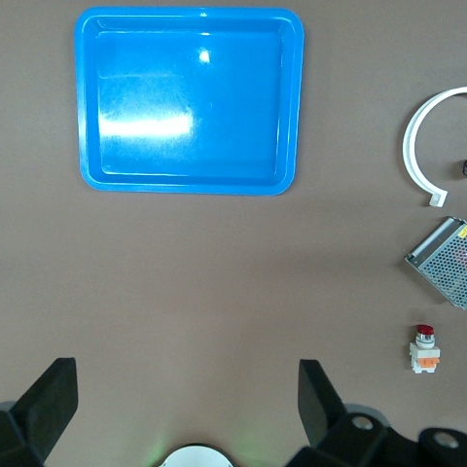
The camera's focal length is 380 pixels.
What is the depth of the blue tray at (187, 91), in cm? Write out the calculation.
Actual span: about 33.3 cm
Edges: (78, 100), (299, 101)
Apparent span = sqrt((299 - 78)^2 + (101 - 100)^2) = 221 px
Depth = focal length * actual span / apparent span = 380 * 33.3 / 221 = 57.3 cm
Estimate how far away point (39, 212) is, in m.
0.631
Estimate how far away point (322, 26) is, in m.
0.554
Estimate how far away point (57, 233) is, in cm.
63.8
